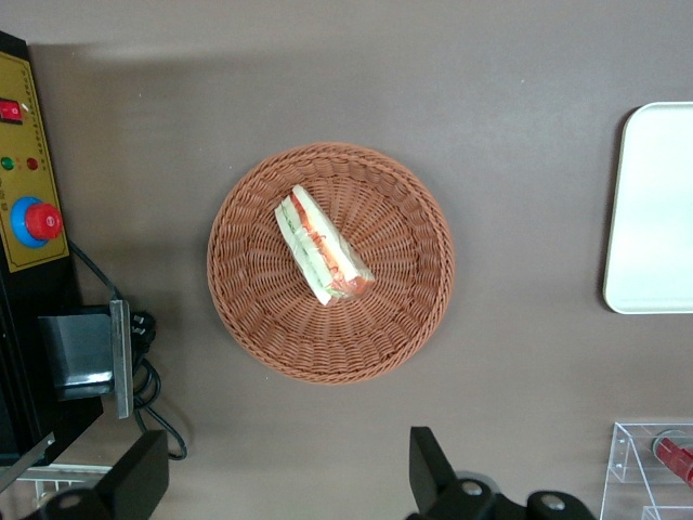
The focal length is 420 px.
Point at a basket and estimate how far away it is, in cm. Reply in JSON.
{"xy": [348, 341], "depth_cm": 56.3}
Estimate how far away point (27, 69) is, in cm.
49.3
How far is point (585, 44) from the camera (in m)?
0.495
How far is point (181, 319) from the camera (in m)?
0.576
